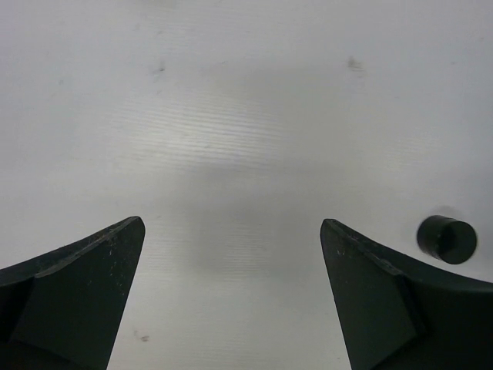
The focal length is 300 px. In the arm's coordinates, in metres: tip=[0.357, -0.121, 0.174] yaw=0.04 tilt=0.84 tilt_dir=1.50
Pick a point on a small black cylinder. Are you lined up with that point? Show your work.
Small black cylinder: pixel (449, 239)
Spot straight below the gripper: (219, 198)
Error right in the image: about 0.229 m
Error up in the image: about -0.041 m
Image right, in the arm's axes = (cos(yaw), sin(yaw)) = (cos(0.04), sin(0.04)) = (0.999, 0.040)
Image up, in the arm's axes = (-sin(yaw), cos(yaw)) = (-0.040, 0.999)
Move = error right * image right + error up * image up = 0.229 * (0.999, 0.040) + (-0.041) * (-0.040, 0.999) = (0.230, -0.032) m
Target = tip + move = (0.357, -0.121) + (0.230, -0.032) = (0.587, -0.153) m
Length of the move = sqrt(0.230^2 + (-0.032)^2) = 0.232 m
Lined up (within 0.02 m)? 0.232 >= 0.02, so no
